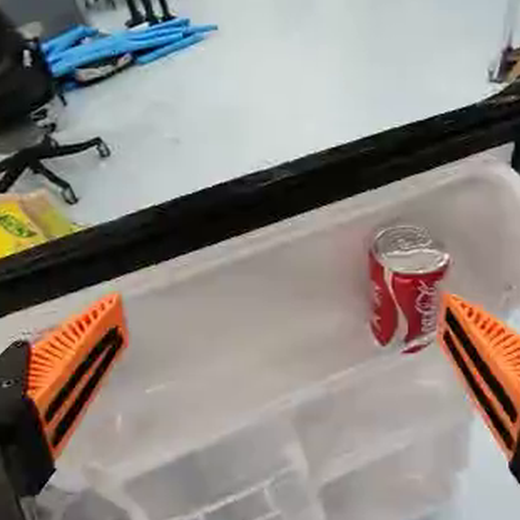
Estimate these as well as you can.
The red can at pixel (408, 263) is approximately 5 centimeters in width.
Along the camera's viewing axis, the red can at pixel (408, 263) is 28 centimeters out.
